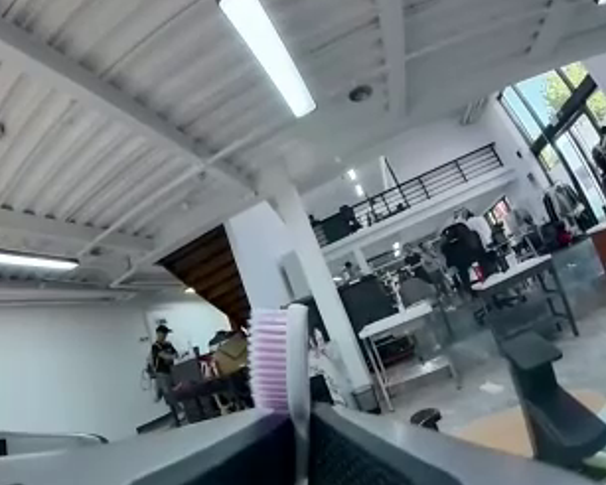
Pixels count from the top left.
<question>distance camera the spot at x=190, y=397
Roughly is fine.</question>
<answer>~299 cm</answer>
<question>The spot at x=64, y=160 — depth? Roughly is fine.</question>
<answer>~209 cm</answer>
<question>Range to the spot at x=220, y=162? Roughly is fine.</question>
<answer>~296 cm</answer>
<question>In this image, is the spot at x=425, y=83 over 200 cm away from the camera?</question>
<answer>Yes</answer>
